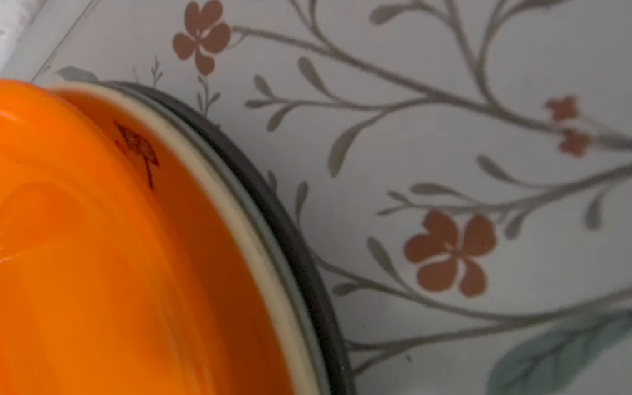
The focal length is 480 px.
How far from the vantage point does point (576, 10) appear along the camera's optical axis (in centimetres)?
8.7

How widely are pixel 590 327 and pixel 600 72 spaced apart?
37 millimetres

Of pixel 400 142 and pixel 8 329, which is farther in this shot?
pixel 8 329

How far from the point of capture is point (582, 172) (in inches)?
3.49

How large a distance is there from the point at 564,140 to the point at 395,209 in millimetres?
28

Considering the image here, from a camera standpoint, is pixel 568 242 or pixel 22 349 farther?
pixel 22 349

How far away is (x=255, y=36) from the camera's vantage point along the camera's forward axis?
11.5 centimetres

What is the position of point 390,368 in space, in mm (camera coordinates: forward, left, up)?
(107, -14, -33)

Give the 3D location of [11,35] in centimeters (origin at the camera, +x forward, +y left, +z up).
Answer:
(20.5, 14.8, 7.5)

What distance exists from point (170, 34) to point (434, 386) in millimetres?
102

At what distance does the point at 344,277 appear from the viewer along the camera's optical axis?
11.0 cm

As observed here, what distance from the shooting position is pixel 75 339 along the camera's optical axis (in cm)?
14.1

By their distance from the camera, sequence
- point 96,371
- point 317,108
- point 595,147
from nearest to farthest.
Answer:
point 595,147 → point 317,108 → point 96,371

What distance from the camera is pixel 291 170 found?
114mm

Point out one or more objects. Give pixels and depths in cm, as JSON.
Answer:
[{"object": "orange plate", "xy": [64, 309], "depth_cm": 14.2}]

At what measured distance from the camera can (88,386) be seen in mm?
140

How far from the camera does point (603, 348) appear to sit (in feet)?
0.295

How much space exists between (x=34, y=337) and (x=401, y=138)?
13.6 cm
